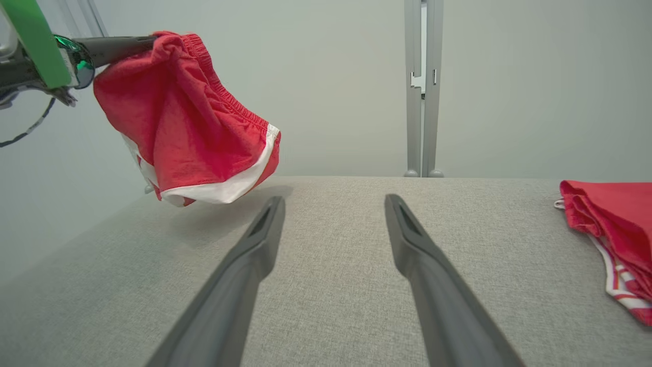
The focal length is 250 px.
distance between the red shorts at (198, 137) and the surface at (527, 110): 68.9 cm
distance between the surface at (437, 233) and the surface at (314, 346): 18.0 cm
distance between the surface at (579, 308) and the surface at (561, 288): 2.0 cm
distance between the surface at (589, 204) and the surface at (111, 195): 114.1 cm
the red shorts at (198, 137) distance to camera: 32.9 cm
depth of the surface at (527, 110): 57.0 cm
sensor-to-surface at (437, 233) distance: 28.9 cm
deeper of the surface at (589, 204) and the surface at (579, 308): the surface at (589, 204)
